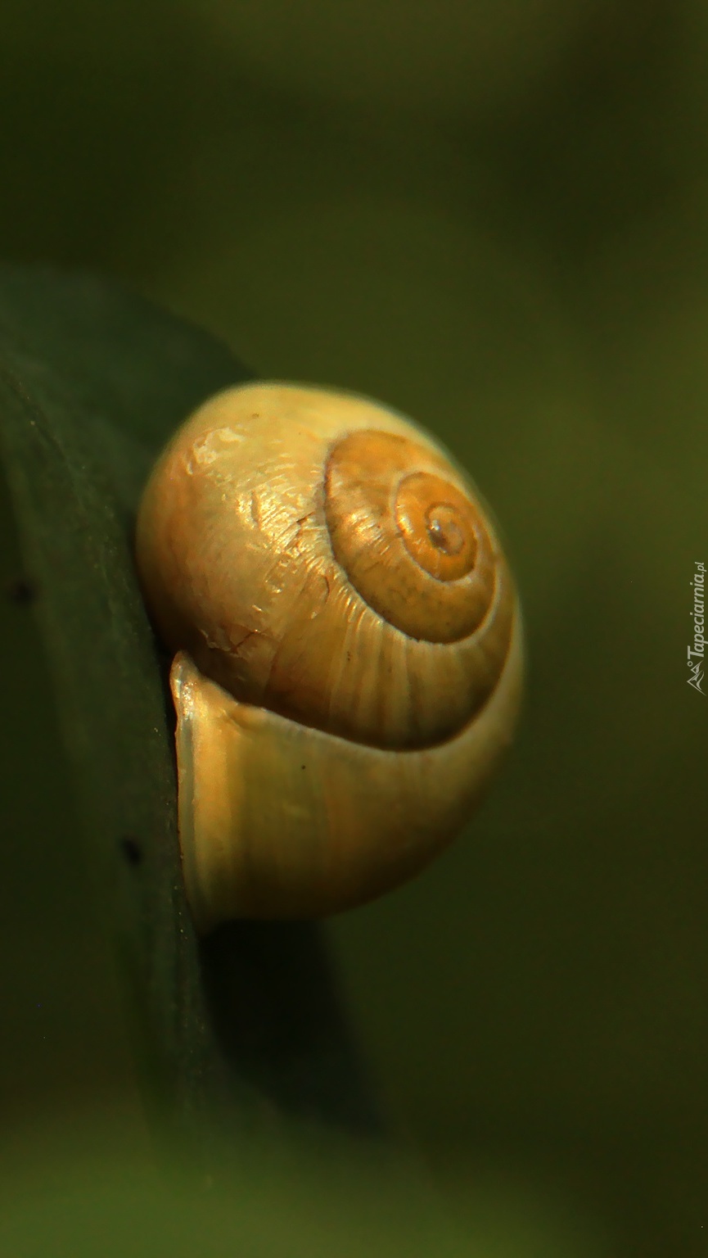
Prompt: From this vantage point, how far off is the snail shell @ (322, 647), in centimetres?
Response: 4.4cm

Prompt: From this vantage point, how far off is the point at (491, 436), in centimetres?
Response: 6.0cm

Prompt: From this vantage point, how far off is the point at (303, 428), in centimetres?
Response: 4.7cm

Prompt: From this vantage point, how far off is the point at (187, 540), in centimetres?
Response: 4.5cm

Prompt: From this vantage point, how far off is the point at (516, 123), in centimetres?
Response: 5.7cm

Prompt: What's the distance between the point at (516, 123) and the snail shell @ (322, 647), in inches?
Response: 1.1in

